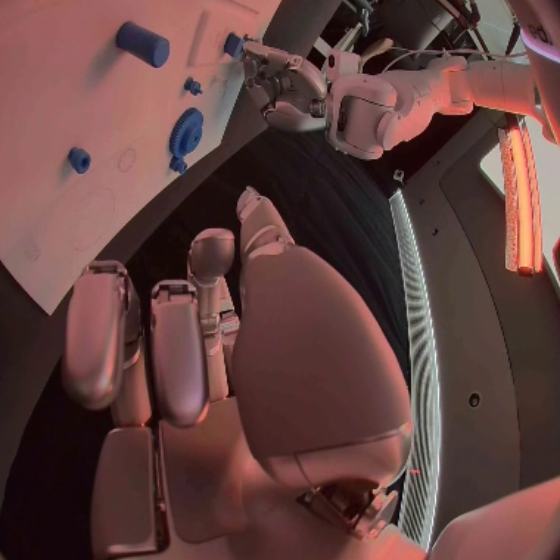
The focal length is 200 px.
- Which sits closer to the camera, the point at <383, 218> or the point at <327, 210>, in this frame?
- the point at <327, 210>
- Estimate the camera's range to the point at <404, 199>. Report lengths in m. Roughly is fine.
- 2.8 m
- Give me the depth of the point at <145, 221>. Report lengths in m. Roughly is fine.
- 0.3 m
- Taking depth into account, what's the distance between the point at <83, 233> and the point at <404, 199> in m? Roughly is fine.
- 3.6 m
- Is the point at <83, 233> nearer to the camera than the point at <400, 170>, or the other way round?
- the point at <83, 233>
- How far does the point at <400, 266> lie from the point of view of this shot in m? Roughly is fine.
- 2.2 m
